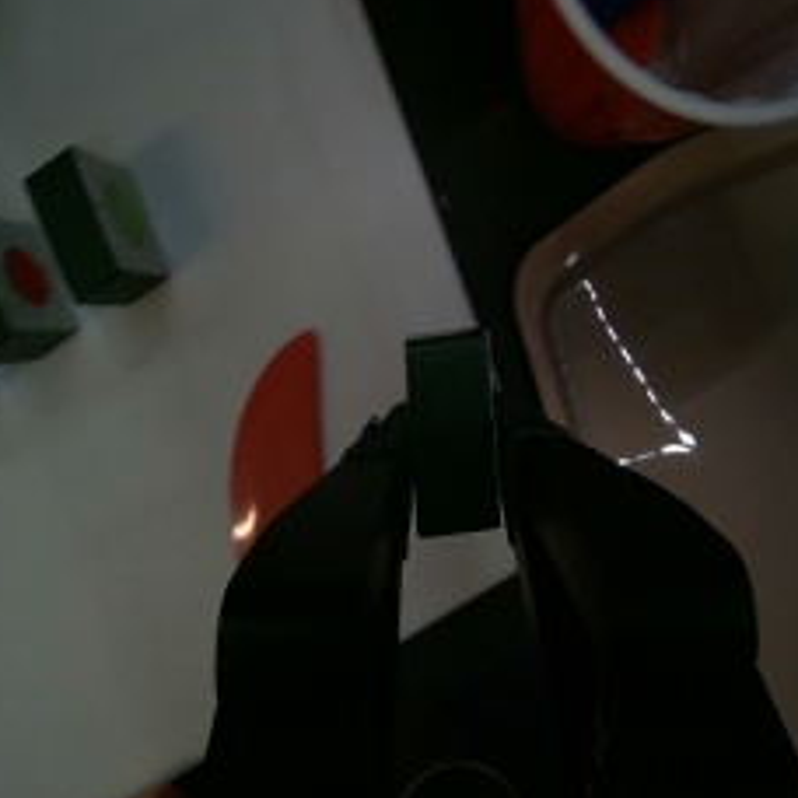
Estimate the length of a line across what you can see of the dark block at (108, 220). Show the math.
Actual size ≈ 3.4 cm
Edges: (55, 244), (141, 206)
Size in the image = √((141 − 55)² + (244 − 206)²) = 94 px
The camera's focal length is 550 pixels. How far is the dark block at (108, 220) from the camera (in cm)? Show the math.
Depth = focal length × actual size ÷ size in the image = 550 × 3.4 ÷ 94 = 19.9 cm
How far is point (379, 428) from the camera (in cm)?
12.6
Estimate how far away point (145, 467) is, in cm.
22.3
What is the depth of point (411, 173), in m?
0.215
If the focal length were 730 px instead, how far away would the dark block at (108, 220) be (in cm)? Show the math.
Depth = focal length × actual size ÷ size in the image = 730 × 3.4 ÷ 94 = 26.4 cm
